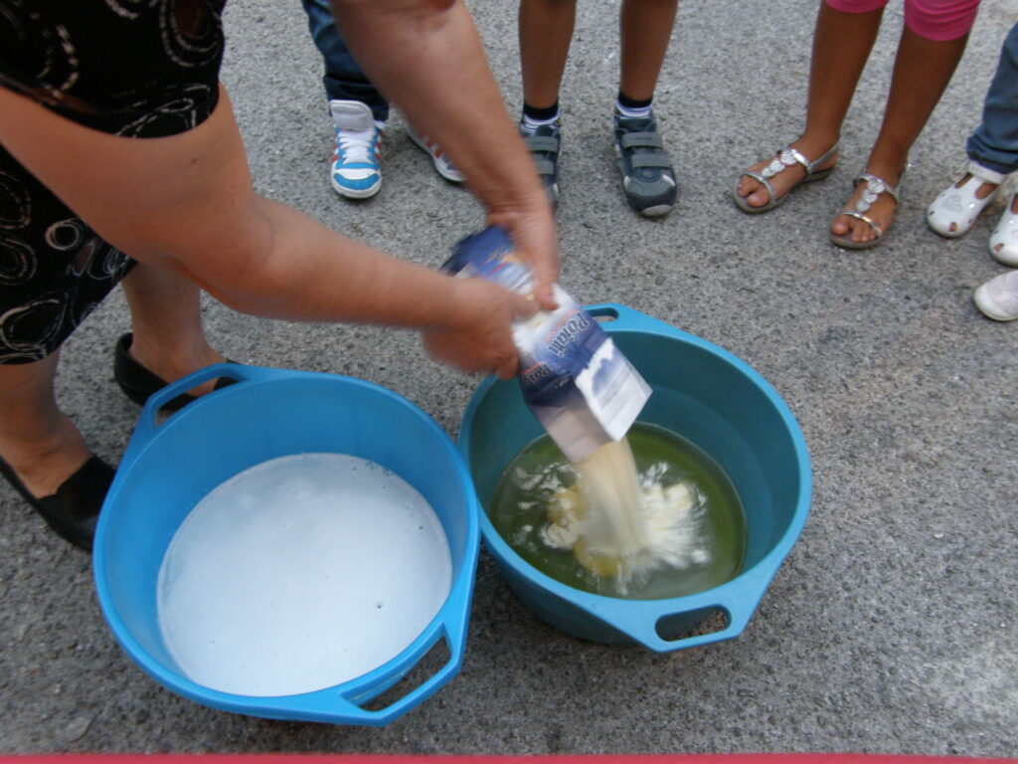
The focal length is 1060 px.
1. Please tell me the depth of the blue and white packaging as seen from the camera. I need it in millimetres. Leave out the unit.
959
2. Depth reading at the silver strappy sandal @ (779, 167), in millimetres? Leave out the unit.
1521
3. What's the distance from my viewpoint to the gray sneaker with velcro strap @ (644, 165), in millimetres? Leave out the unit.
1521
